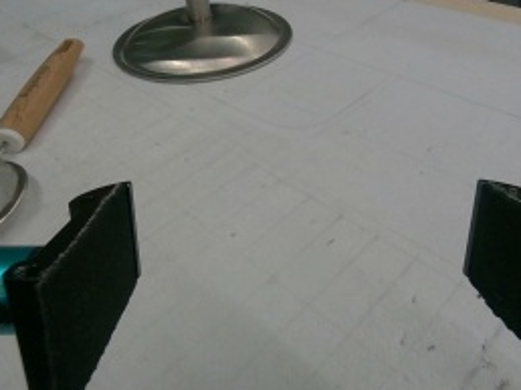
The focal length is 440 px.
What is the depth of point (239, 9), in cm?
38.5
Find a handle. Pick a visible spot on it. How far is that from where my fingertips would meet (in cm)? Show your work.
Where the fingertips would meet: pixel (290, 215), depth ≈ 11.2 cm
Handle: pixel (23, 118), depth ≈ 26.7 cm
Forward = object depth − fingertip depth = 26.7 − 11.2 = 15.5 cm
Right of the fingertips ≈ -15.1 cm
Down from the fingertips ≈ -5.0 cm
Total distance = √(forward² + right² + down²) = √(15.5² + (-15.1)² + (-5.0)²) = 22.2 cm
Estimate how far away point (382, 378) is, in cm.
15.0
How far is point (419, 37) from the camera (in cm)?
34.2
